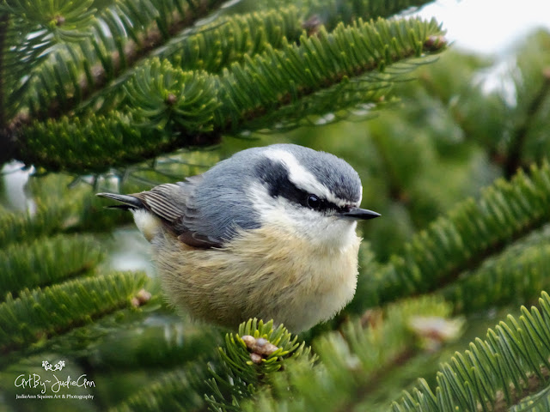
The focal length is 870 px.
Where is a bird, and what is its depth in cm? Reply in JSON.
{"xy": [257, 236], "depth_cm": 31.4}
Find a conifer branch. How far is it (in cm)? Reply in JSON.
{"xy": [235, 94], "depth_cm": 27.0}
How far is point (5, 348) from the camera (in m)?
0.263
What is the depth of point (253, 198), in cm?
33.0
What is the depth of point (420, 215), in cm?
36.1
